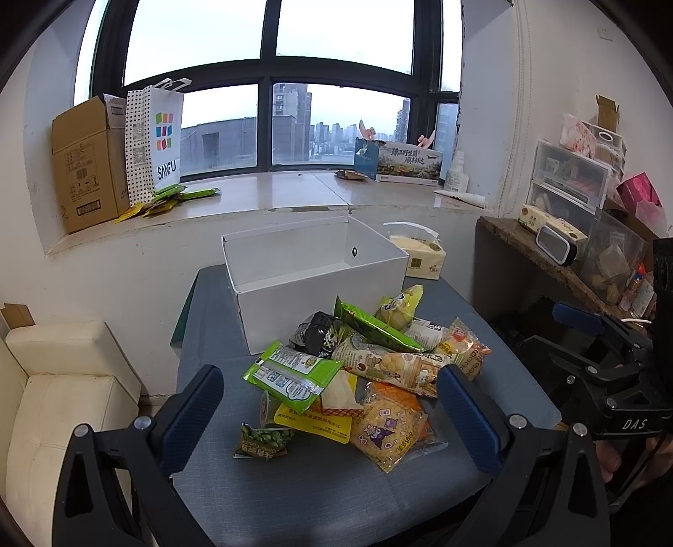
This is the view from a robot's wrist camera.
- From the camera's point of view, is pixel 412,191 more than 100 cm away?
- No.
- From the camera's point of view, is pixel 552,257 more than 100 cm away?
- No.
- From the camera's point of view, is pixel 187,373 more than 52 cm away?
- No.
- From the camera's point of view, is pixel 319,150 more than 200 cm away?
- No.
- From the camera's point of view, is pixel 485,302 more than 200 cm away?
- No.
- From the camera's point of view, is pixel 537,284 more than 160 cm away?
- No.
